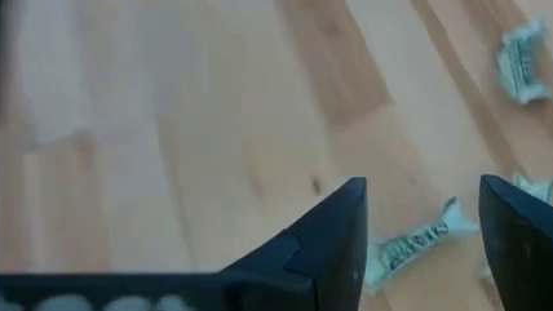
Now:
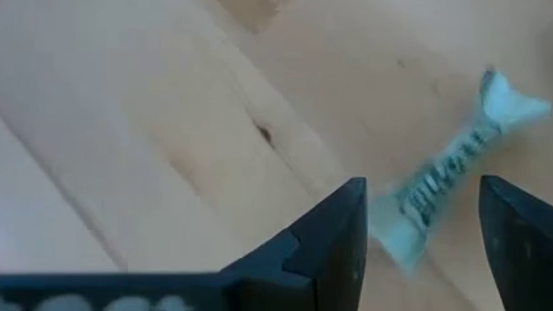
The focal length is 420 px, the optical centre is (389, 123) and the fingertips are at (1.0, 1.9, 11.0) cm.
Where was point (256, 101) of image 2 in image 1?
[321, 167]
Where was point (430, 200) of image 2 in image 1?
[399, 256]
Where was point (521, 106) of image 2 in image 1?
[462, 222]
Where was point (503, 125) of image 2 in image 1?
[450, 229]
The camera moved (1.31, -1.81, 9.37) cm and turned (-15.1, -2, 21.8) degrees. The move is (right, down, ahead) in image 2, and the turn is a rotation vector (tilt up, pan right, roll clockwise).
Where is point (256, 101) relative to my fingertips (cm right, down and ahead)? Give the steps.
Match in image 1: (321, 167)
Lens distortion: small
Without the rotation = (321, 167) rotated by (15.1, 2, -21.8) degrees = (336, 78)
Shift in x = 336 - 256 = 80 px
Pixels from centre = 336 - 389 = -53 px
Depth = (focal length · move right - pixels from centre · move ahead) / shift = (420 · 1.31 - (-53) · 9.37) / 80 = (550.2 - (-496.61)) / 80 = 1046.81 / 80 = 13.1 cm
Right of the camera = (x - centre x) · depth / focal length = (256 - 389) · 13.1 / 420 = -4.1 cm
Down from the camera = (y - centre y) · depth / focal length = (101 - 123) · 13.1 / 420 = -0.7 cm
From the fingertips = (right, down, depth) - fingertips = (-4.1, -0.7, 13.1) - (1.0, 1.9, 11.0) = (-5.1, -2.6, 2.1) cm
Between the fingers? no
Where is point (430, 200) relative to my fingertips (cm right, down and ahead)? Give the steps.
Match in image 1: (399, 256)
Lens distortion: small
Without the rotation = (399, 256) rotated by (15.1, 2, -21.8) degrees = (439, 129)
Shift in y = 129 - 200 = -71 px
Pixels from centre = 129 - 123 = 6 px
Depth = (focal length · move down - pixels from centre · move ahead) / shift = (420 · (-1.81) - 6 · 9.37) / (-71) = (-760.2 - 56.22) / (-71) = -816.42 / (-71) = 11.5 cm
Right of the camera = (x - centre x) · depth / focal length = (430 - 389) · 11.5 / 420 = 1.1 cm
Down from the camera = (y - centre y) · depth / focal length = (200 - 123) · 11.5 / 420 = 2.1 cm
From the fingertips = (right, down, depth) - fingertips = (1.1, 2.1, 11.5) - (1.0, 1.9, 11.0) = (0.1, 0.2, 0.5) cm
Between the fingers? yes
